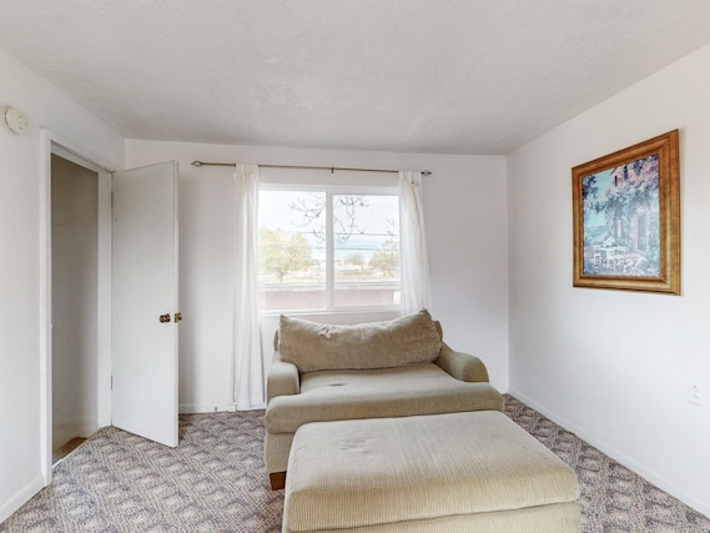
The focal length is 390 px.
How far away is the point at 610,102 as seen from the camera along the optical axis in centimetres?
250

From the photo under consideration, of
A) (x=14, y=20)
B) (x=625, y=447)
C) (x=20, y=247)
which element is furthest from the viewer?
(x=625, y=447)

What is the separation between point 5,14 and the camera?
1.68 metres

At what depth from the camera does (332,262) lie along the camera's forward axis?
11.9 feet

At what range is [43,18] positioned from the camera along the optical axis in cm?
170

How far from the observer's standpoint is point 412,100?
2541 millimetres

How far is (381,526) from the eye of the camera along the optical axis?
138 cm

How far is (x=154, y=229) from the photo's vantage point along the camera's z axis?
9.29 feet

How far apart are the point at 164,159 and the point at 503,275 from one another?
333cm

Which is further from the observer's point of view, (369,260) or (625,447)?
(369,260)

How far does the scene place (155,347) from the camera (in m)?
2.80

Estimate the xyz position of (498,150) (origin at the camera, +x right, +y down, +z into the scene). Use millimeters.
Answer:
(1365, -1103, 3659)

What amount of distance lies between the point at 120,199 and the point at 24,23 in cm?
142

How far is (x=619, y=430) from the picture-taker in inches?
97.7

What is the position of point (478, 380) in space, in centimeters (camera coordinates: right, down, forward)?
(84, 77, 260)

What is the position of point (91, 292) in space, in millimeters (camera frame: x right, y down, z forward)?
(-2069, 206, 3046)

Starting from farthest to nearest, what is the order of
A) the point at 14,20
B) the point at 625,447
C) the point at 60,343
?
1. the point at 60,343
2. the point at 625,447
3. the point at 14,20

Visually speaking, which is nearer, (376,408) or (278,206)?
(376,408)

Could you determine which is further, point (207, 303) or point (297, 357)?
point (207, 303)

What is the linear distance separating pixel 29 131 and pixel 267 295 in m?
2.00

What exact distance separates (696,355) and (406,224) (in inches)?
88.8

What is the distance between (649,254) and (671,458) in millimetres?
1143

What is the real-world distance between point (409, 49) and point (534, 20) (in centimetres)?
57
